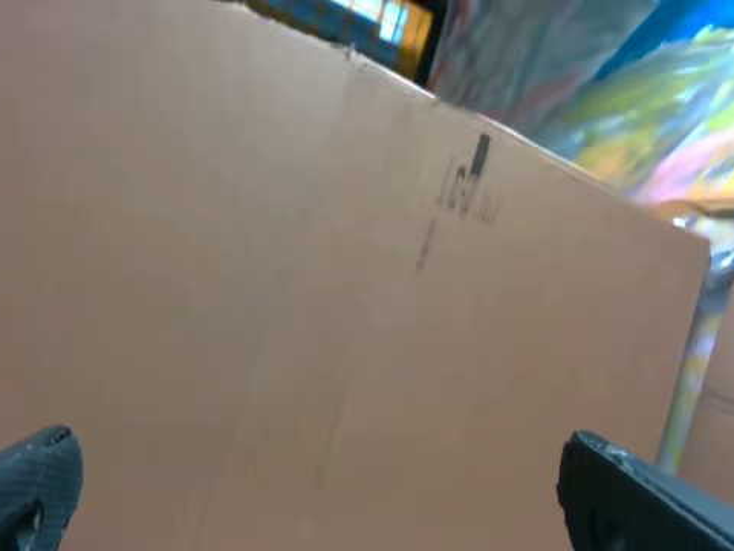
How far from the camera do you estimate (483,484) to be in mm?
824

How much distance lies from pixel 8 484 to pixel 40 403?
592 millimetres

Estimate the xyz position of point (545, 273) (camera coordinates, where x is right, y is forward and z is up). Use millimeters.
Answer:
(289, 845, 4)

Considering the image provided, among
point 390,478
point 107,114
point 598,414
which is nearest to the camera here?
point 107,114

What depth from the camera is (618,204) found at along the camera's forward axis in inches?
35.66

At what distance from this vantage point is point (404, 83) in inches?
28.03

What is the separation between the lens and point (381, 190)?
0.709m

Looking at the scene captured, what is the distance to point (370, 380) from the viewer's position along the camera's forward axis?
28.46 inches

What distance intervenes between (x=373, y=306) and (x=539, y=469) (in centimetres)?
42.9

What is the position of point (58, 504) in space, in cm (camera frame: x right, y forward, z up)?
(-5.5, 8.3, -4.1)

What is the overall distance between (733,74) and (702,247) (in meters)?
0.971

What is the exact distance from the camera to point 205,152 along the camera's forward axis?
0.605m

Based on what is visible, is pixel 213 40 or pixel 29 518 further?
pixel 213 40

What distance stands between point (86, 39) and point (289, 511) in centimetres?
65.5

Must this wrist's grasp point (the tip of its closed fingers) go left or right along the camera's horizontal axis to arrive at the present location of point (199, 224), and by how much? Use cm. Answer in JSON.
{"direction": "left", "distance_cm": 20.1}

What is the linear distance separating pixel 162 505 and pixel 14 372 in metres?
0.246

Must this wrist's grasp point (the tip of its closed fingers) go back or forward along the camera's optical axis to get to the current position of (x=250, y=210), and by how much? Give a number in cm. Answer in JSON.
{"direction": "forward", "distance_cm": 53.8}

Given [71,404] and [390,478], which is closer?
[71,404]

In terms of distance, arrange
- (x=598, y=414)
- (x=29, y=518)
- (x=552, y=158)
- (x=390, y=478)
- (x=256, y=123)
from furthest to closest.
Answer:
(x=598, y=414) > (x=552, y=158) > (x=390, y=478) > (x=256, y=123) > (x=29, y=518)

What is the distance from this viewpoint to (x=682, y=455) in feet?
3.420

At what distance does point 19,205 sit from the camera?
524mm

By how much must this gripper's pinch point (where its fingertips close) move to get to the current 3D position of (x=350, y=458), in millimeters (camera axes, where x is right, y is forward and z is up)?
(-15, 624, -231)

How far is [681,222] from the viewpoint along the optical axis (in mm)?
1172

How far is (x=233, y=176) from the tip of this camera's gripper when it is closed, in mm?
573

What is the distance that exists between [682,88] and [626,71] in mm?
354

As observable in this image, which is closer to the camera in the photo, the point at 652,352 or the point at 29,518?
the point at 29,518

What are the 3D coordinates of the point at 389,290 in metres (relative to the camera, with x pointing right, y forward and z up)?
(0.030, 0.725, -0.021)
